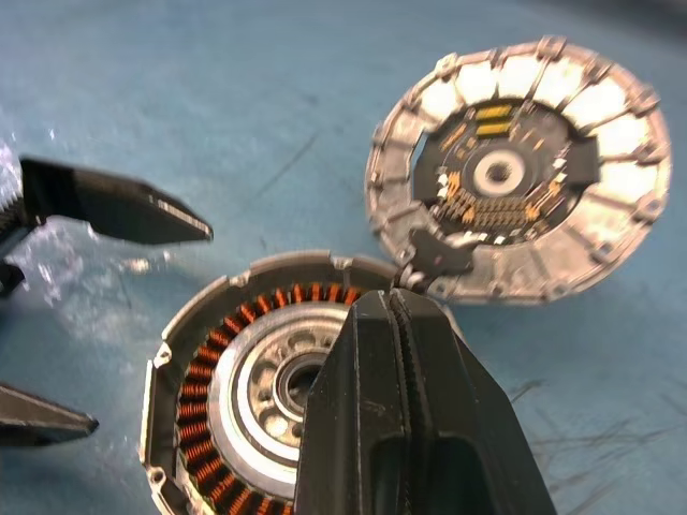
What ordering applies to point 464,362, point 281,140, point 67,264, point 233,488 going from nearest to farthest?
point 464,362, point 233,488, point 67,264, point 281,140

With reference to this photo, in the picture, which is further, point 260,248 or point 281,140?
point 281,140

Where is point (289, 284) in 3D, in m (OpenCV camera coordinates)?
(-0.017, 0.009, 0.148)

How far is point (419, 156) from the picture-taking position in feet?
0.516

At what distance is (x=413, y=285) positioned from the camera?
141 millimetres

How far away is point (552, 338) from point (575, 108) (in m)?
0.086

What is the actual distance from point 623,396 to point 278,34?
0.367 meters

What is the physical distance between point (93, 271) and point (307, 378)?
0.122m

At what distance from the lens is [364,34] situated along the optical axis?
371mm

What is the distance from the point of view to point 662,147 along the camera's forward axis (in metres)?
0.124

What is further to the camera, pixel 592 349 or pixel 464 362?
pixel 592 349

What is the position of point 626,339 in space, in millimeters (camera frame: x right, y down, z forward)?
(114, 32, 166)

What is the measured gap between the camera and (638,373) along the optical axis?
0.514 ft

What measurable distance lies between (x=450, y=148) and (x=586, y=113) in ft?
0.145

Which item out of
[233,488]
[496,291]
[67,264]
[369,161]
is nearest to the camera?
[233,488]

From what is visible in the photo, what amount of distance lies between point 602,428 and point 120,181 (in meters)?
0.195

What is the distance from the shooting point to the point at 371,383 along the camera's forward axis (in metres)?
0.065

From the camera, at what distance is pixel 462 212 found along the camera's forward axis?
0.482 feet

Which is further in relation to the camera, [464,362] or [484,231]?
[484,231]

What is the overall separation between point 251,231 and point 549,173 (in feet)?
0.433

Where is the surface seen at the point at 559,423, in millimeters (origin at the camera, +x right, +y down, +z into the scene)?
(76, 57, 145)

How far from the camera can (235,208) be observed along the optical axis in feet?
0.721

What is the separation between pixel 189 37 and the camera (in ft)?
1.215
